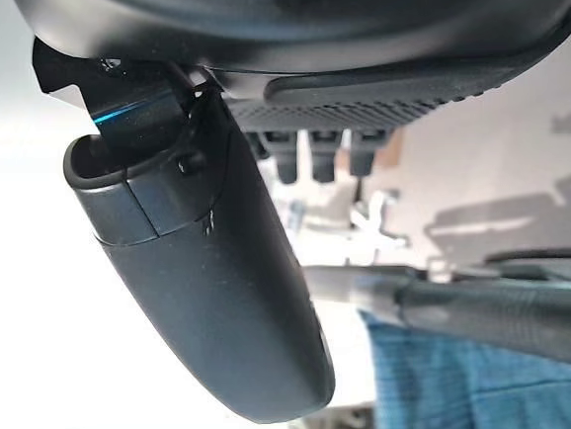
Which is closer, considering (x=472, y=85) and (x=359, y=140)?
(x=472, y=85)

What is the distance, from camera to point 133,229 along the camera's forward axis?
0.07 metres

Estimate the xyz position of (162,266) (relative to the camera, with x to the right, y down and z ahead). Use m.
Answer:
(-0.031, 0.013, 0.074)

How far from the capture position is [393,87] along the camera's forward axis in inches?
2.68

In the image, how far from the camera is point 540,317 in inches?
6.24

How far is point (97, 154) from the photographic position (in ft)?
0.22

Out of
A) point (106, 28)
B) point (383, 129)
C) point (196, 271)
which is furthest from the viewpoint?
point (383, 129)

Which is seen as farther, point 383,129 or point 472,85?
point 383,129

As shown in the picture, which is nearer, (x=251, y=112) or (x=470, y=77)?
(x=470, y=77)

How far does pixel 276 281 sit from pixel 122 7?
0.07 meters

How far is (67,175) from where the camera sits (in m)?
0.07

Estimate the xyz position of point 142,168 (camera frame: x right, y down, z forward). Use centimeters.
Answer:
(-2.9, -0.9, 6.1)

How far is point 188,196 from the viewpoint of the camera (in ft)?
0.22

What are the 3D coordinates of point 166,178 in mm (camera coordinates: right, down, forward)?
(-25, -8, 63)

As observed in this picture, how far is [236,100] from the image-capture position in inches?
3.05

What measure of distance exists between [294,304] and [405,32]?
7.5 cm

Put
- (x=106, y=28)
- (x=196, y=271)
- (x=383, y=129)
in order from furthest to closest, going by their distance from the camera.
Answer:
1. (x=383, y=129)
2. (x=196, y=271)
3. (x=106, y=28)

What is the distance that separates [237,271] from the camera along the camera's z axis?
79mm

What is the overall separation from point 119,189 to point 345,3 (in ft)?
0.18

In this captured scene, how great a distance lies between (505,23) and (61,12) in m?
0.08

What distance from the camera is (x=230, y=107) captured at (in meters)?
0.08

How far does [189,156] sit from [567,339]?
19.9 cm

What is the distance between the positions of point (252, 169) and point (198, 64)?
0.03 m
